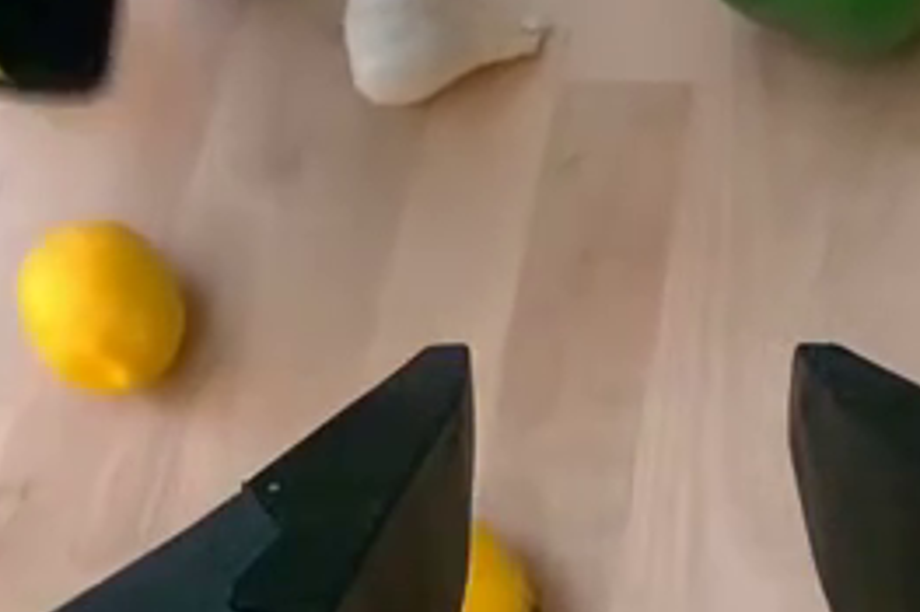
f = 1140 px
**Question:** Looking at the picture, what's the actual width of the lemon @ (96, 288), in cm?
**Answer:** 5.1 cm

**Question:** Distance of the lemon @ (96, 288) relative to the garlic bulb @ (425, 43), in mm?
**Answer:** 134 mm

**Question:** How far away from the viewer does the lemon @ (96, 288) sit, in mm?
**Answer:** 368 mm

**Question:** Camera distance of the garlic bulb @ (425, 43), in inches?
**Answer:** 14.7 in

